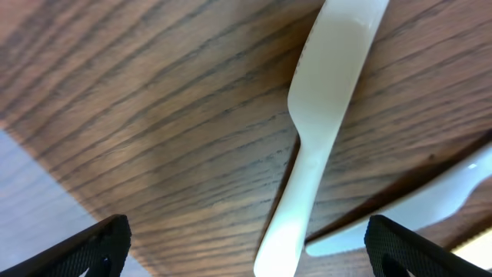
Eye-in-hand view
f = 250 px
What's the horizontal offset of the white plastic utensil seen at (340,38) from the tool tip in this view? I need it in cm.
Should be 3.6 cm to the right.
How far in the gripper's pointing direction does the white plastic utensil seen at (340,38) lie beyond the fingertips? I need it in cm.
2.6 cm.
